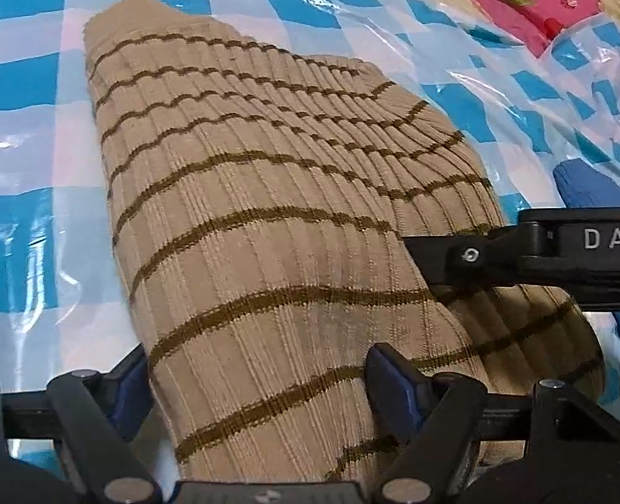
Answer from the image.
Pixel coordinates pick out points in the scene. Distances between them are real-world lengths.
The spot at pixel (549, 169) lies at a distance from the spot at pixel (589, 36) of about 433mm.
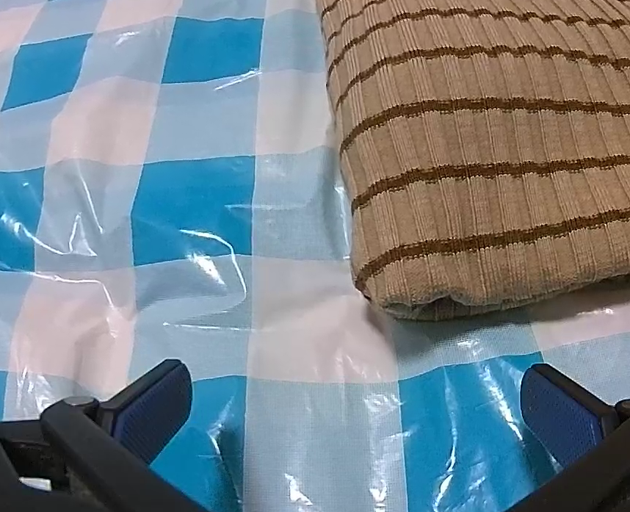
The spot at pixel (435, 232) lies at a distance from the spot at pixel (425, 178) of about 20mm.
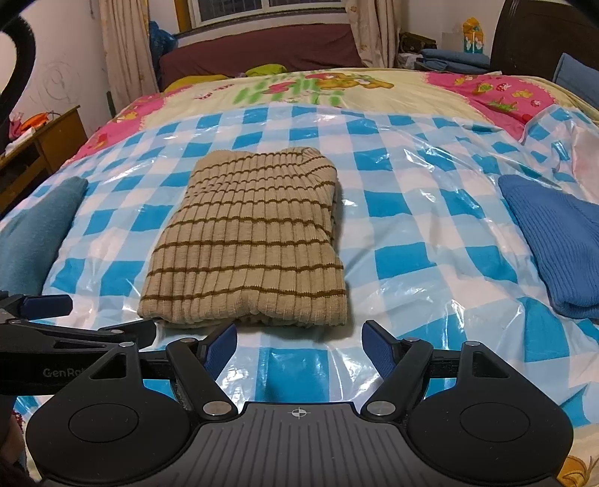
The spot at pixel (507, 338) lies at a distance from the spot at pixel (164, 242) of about 303mm.
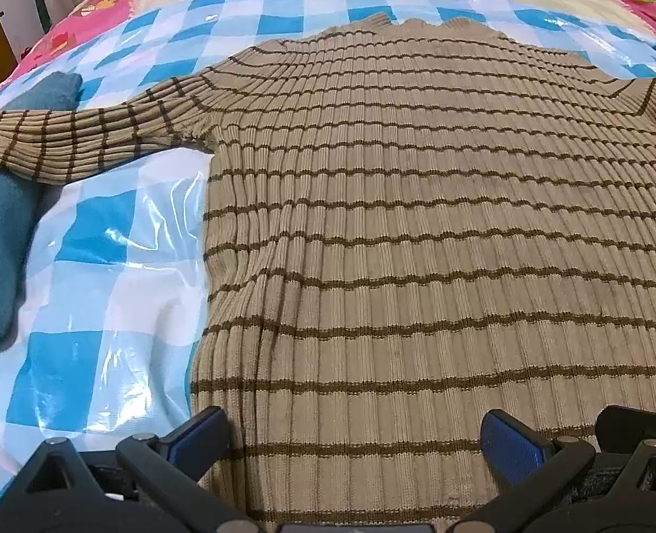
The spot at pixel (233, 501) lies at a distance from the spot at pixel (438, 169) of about 208mm.
